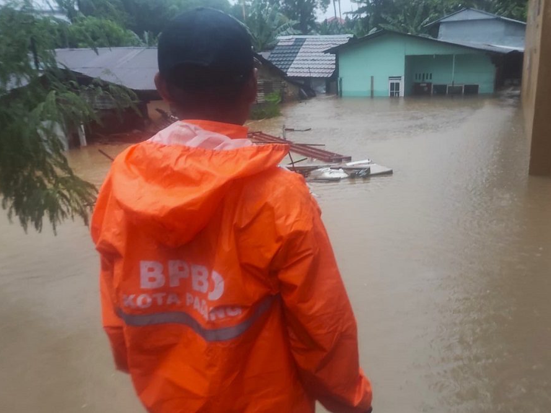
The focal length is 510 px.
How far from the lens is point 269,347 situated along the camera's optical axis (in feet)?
3.65

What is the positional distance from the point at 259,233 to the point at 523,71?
59.0 feet

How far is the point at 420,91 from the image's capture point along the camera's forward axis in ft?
75.9

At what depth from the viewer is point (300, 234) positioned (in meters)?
0.99

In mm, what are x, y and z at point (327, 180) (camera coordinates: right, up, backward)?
(851, 425, -8295)

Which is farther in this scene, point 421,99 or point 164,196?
point 421,99

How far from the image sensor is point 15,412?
119 inches

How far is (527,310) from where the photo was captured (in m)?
3.75

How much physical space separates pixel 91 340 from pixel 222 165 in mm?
3204

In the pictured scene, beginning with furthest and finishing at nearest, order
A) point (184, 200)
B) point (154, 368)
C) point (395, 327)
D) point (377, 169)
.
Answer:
point (377, 169)
point (395, 327)
point (154, 368)
point (184, 200)

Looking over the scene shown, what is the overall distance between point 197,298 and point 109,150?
493 inches

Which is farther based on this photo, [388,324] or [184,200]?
[388,324]

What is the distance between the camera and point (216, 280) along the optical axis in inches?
41.4

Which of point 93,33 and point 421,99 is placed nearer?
point 93,33

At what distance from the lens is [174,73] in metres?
1.09

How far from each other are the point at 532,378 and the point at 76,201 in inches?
137

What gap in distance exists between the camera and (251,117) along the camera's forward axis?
18.5 meters

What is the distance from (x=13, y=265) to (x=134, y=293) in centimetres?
497

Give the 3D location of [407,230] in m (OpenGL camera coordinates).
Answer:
(1.48, -0.27, -5.67)

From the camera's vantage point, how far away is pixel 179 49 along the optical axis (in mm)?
1065

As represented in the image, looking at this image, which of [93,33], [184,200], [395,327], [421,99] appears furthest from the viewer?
[421,99]

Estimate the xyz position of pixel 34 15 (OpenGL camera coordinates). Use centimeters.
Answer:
(-170, 135, -363)

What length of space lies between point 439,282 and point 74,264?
143 inches
